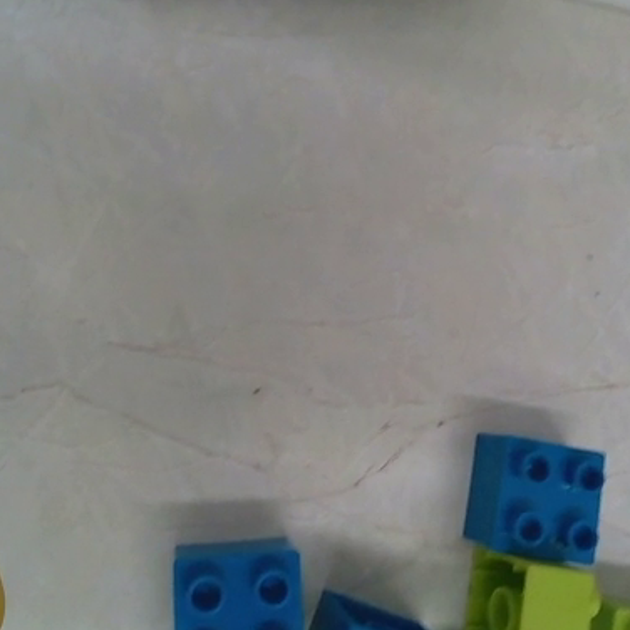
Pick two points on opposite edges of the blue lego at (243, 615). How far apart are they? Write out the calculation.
Physical size ≈ 3.1 cm
Endpoints: (175, 618), (302, 613)
Apparent size = √((302 - 175)² + (618 - 613)²) = 127 px
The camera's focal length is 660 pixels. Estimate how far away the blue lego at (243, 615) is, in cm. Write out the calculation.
Distance from the camera = focal length × physical size / apparent size = 660 × 3.1 / 127 = 16.1 cm
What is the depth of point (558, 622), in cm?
16.5
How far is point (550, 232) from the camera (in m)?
0.21
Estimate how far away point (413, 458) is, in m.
0.19
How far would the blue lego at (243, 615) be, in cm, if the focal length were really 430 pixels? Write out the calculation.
Distance from the camera = focal length × physical size / apparent size = 430 × 3.1 / 127 = 10.5 cm
